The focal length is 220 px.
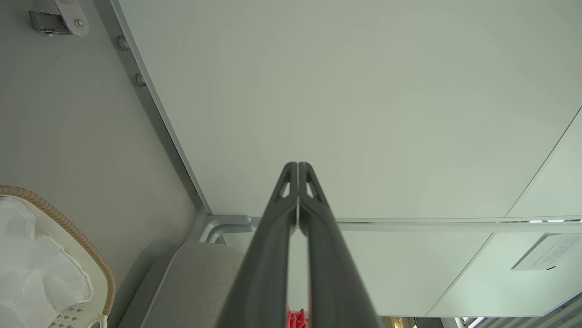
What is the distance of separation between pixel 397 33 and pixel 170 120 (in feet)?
2.08

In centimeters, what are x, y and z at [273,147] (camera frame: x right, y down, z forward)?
(-5.7, -3.0, 67.7)

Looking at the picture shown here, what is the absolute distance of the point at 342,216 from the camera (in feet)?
2.75

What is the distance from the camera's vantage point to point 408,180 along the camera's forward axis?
2.307 ft

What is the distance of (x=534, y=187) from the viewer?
660 millimetres

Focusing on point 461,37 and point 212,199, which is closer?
point 461,37

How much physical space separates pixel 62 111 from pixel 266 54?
45.1 cm

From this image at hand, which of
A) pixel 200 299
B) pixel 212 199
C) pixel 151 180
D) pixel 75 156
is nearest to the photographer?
pixel 75 156

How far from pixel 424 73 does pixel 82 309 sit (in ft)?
2.75

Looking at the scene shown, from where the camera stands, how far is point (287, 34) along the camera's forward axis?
0.49 meters

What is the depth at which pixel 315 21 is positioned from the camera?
1.545 feet

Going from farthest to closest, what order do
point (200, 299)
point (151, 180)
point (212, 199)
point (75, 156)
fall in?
point (212, 199) → point (151, 180) → point (200, 299) → point (75, 156)

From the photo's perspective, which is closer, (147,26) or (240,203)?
(147,26)

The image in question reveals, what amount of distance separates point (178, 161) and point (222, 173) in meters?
0.20

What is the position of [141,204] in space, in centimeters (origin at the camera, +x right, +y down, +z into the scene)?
(-44.0, 14.0, 63.1)

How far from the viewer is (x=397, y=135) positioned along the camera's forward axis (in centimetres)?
61.5

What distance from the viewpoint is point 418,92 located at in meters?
0.54

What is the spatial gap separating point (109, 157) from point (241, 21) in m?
0.46

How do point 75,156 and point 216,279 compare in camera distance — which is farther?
point 216,279

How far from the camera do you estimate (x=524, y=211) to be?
72.6 cm

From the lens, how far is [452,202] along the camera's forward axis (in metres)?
0.74

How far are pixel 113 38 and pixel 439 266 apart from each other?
55.76 inches

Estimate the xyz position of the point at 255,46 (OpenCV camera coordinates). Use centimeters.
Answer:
(-8.6, -25.9, 51.1)
